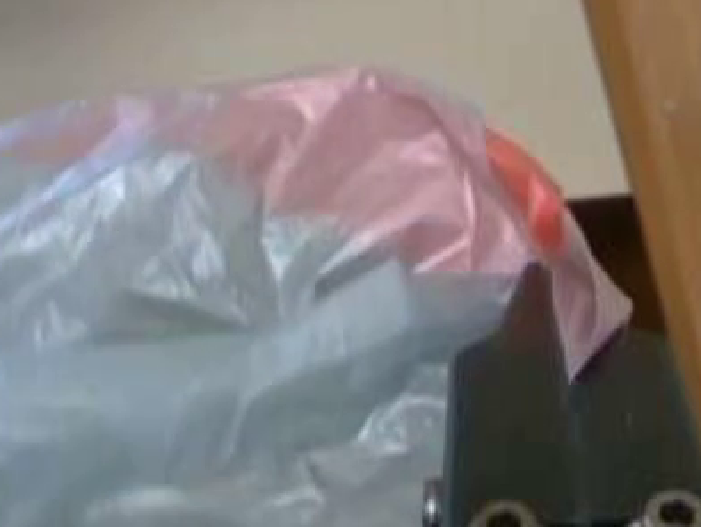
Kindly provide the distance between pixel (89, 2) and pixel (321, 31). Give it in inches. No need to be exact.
around 5 inches
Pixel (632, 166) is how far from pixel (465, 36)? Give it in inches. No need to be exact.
around 3 inches
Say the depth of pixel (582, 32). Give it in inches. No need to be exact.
around 13 inches
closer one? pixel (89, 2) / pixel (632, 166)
pixel (632, 166)
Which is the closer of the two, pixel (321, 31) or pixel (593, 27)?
pixel (593, 27)
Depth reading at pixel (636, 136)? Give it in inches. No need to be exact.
around 14 inches
